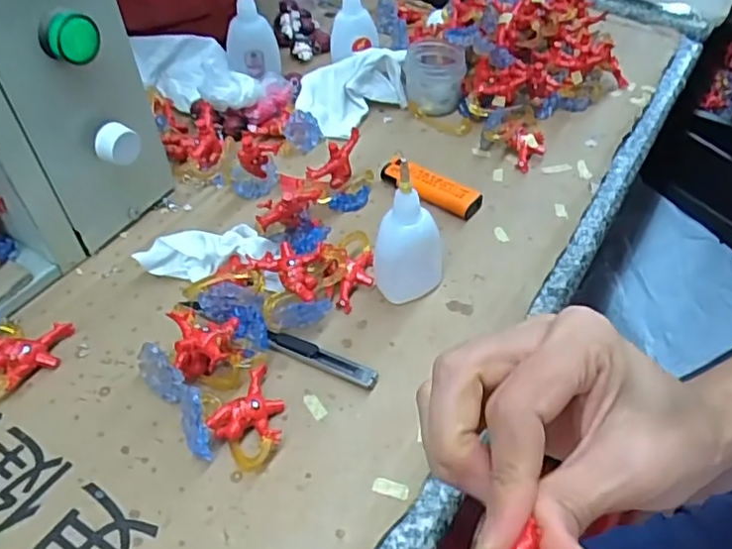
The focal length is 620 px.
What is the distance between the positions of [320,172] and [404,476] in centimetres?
22.6

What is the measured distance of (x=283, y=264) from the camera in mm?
392

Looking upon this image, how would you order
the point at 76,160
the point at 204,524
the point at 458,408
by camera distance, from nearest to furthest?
the point at 458,408, the point at 204,524, the point at 76,160

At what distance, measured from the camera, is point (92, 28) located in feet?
1.215

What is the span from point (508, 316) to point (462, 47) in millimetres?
270

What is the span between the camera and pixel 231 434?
0.339m

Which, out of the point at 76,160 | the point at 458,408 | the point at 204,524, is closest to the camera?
the point at 458,408

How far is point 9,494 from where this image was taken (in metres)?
0.334

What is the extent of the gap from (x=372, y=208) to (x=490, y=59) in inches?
6.93

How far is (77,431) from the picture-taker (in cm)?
35.7

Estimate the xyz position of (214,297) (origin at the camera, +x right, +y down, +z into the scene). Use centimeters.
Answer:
(-9.1, 1.4, 38.3)

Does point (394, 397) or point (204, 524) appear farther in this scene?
point (394, 397)

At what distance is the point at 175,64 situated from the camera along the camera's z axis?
581 mm

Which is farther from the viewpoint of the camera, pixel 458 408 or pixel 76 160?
pixel 76 160

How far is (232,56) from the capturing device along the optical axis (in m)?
0.578

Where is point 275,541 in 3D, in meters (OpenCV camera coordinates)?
(-0.044, 0.130, 0.308)

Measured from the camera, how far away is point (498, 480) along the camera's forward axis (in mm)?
185

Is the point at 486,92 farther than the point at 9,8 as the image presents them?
Yes

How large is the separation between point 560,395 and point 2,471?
30.0 centimetres

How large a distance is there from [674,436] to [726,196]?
0.723 m

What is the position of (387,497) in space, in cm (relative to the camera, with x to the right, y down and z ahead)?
(1.1, 11.5, 32.2)

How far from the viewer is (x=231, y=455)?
33.9 cm

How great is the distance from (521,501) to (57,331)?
0.320 meters
